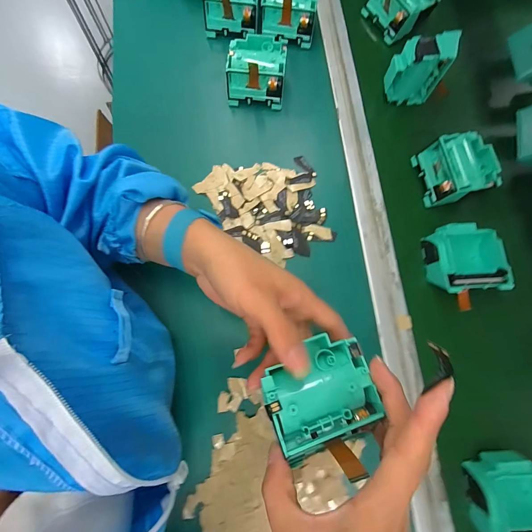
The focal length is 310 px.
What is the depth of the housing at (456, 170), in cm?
39.3
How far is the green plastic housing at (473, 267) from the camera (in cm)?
36.4
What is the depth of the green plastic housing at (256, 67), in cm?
41.2
